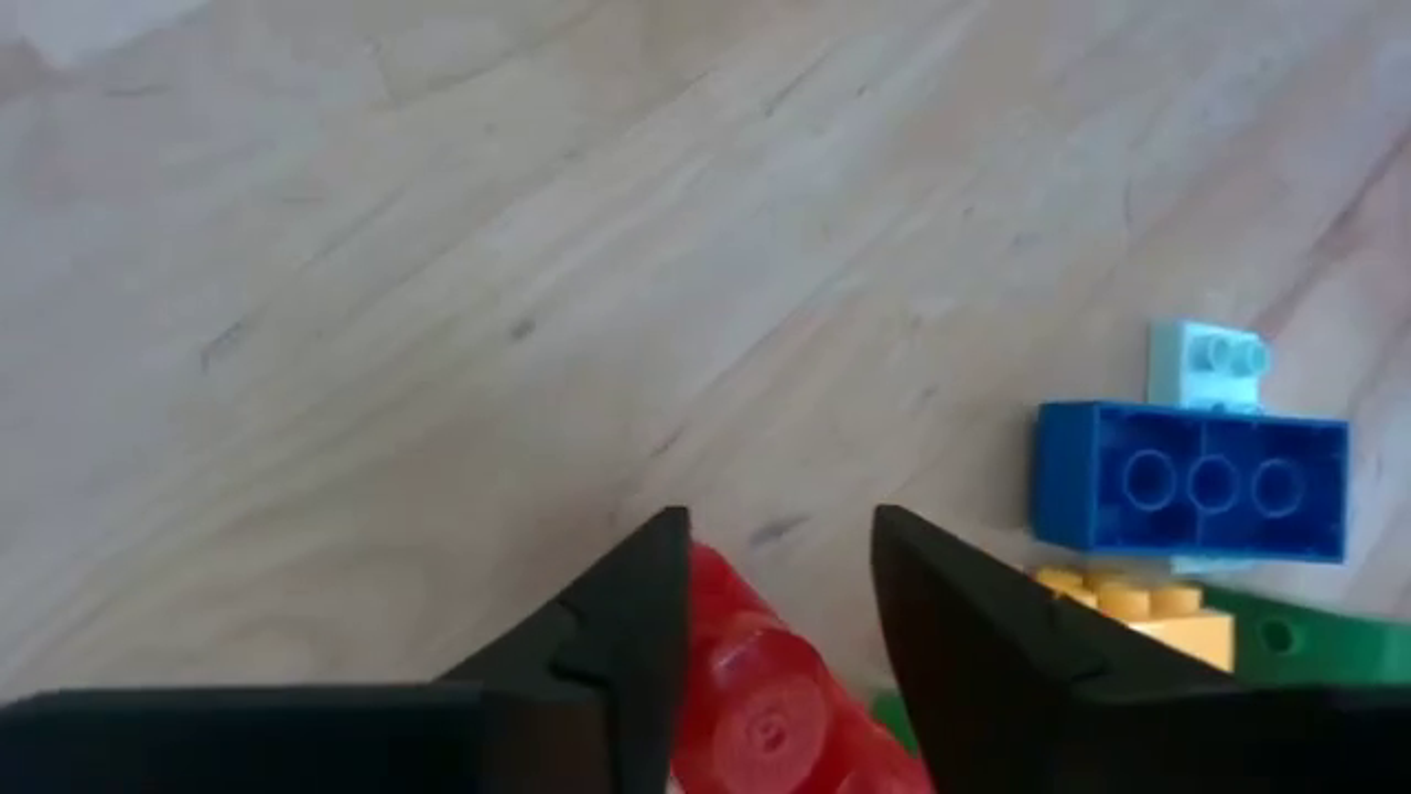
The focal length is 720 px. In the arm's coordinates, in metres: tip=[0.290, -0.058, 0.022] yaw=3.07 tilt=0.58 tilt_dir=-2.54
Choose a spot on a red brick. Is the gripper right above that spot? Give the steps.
Red brick: pixel (759, 689)
Where the gripper would land: (692, 505)
Error right in the picture ~ -0.013 m, after correcting for the viewing angle (in raw pixels, the point is right of the landing spot)
Error up in the picture ~ -0.016 m
Picture right, in the arm's axes = (cos(yaw), sin(yaw)) = (cos(3.07), sin(3.07)) = (-0.997, 0.072)
Picture up, in the arm's axes = (-sin(yaw), cos(yaw)) = (-0.072, -0.997)
Move = error right * picture right + error up * picture up = -0.013 * (-0.997, 0.072) + (-0.016) * (-0.072, -0.997) = (0.014, 0.015) m
Goal = tip + move = (0.290, -0.058) + (0.014, 0.015) = (0.304, -0.043) m
Length of the move = sqrt(0.014**2 + 0.015**2) = 0.021 m
Lined up (within 0.02 m)? 0.021 >= 0.02, so no
